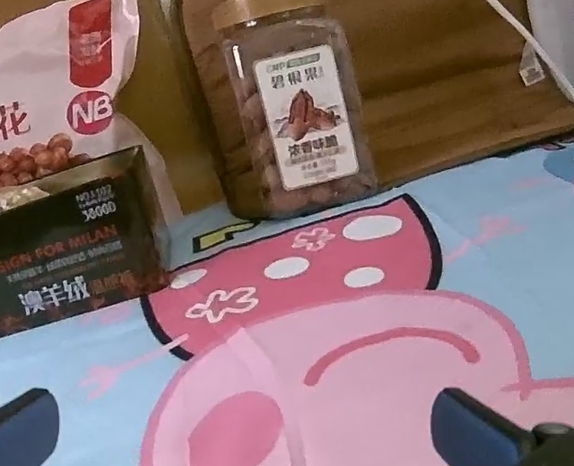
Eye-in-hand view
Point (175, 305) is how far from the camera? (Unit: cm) 34.6 centimeters
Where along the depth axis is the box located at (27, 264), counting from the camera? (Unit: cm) 35.3 centimeters
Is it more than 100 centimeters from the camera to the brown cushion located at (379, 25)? No
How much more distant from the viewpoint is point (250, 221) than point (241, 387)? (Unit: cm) 21.0 centimeters
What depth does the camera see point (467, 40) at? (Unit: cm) 56.9 centimeters
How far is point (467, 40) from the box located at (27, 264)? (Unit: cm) 48.5 centimeters
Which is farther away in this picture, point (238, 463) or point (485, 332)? Point (485, 332)
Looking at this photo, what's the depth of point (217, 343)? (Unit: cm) 29.6 centimeters
